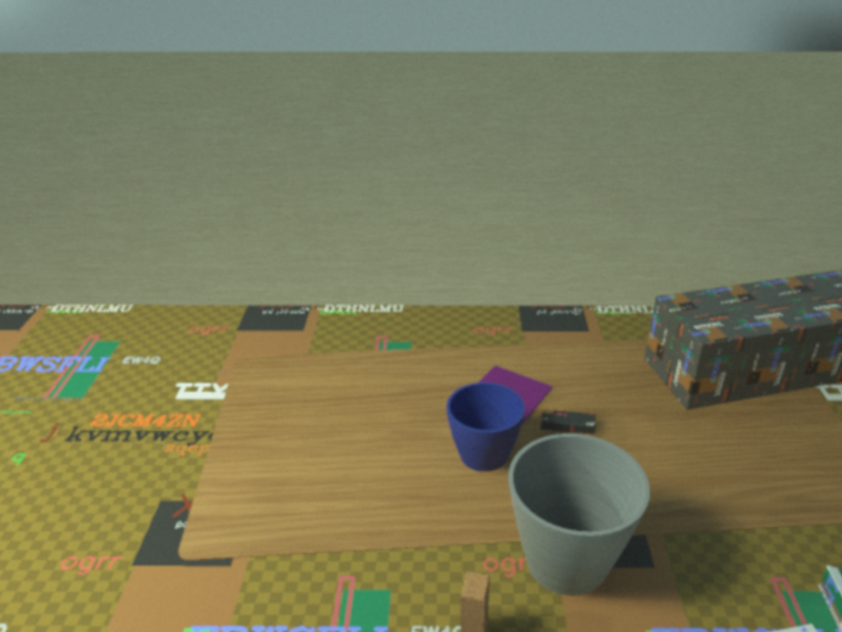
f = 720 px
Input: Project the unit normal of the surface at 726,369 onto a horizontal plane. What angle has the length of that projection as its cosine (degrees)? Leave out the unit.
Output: 0
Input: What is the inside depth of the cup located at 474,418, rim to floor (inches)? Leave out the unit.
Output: 2
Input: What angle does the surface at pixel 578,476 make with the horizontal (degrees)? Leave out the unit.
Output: 78
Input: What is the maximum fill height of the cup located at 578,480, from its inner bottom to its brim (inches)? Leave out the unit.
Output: 3
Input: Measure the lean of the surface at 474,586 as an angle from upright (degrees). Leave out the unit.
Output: 90
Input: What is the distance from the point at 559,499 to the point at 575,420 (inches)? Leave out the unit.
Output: 5
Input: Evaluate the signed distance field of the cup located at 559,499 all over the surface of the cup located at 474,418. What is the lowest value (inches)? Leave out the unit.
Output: 2
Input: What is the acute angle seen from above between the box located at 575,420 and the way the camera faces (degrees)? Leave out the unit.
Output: 79
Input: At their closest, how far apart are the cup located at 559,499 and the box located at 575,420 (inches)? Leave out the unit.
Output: 4
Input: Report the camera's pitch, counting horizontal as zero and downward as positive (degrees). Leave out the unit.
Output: 33
